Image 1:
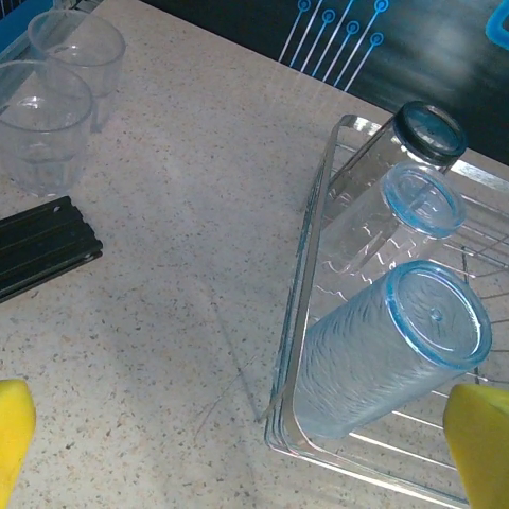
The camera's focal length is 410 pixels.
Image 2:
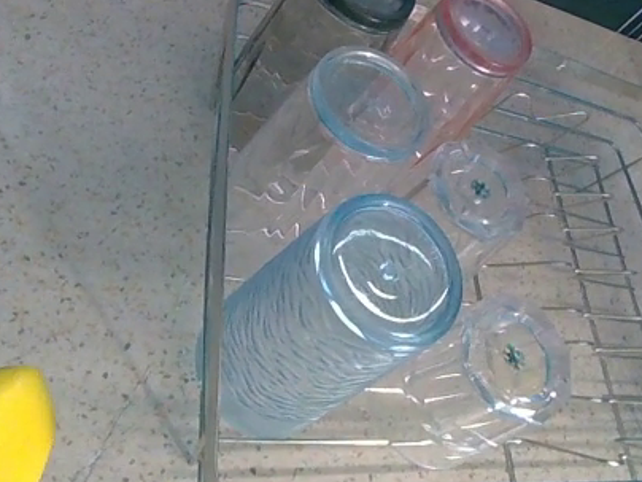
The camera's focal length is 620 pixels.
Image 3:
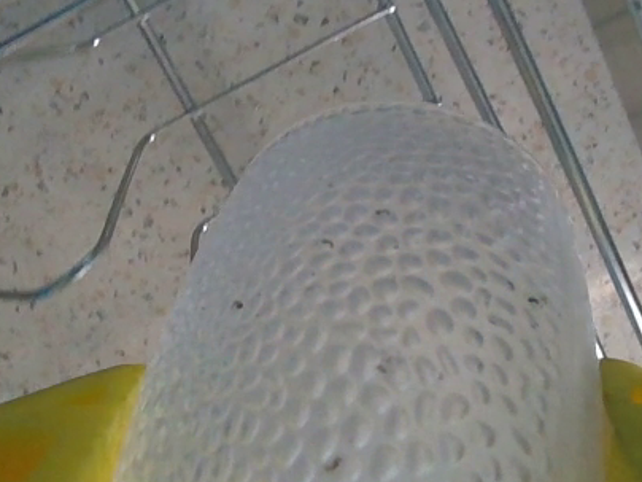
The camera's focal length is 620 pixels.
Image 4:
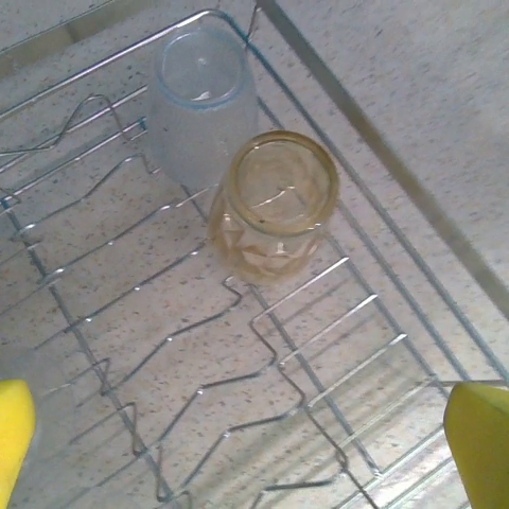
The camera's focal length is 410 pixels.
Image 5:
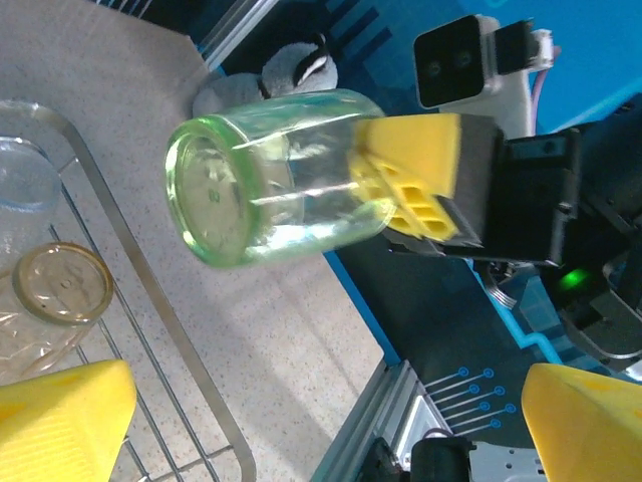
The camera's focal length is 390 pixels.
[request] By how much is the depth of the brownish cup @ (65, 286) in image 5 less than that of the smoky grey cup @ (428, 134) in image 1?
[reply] 0.081 m
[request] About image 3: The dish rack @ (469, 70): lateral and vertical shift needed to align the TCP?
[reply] right 0.036 m; up 0.012 m
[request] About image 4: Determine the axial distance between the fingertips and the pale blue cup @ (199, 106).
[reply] 0.148 m
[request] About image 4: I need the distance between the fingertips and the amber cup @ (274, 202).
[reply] 0.122 m
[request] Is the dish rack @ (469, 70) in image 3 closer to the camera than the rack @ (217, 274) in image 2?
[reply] yes
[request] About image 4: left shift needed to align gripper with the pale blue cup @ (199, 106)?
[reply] yes
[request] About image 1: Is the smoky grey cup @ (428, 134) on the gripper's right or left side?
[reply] right
